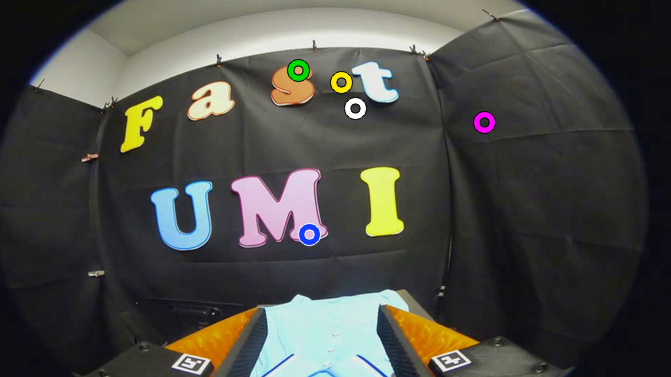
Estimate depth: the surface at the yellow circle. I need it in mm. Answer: 950 mm
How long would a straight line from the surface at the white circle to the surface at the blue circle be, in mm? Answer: 646 mm
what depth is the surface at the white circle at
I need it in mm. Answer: 939 mm
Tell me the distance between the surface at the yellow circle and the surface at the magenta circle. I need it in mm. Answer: 646 mm
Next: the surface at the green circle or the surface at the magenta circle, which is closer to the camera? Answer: the surface at the magenta circle
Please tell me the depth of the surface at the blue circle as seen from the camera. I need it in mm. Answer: 858 mm
